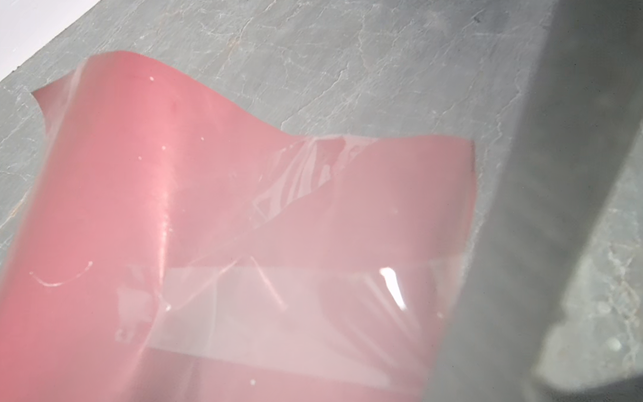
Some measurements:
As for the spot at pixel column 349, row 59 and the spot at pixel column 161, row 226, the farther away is the spot at pixel column 349, row 59.
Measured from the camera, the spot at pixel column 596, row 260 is 6.8 inches away.
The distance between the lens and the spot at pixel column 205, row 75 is 11.7 inches.
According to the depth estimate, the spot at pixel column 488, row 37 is 9.9 inches from the camera.
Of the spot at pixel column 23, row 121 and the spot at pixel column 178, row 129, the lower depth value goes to the spot at pixel column 178, row 129.
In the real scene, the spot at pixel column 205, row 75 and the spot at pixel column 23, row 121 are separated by 7.0 inches, point to point.
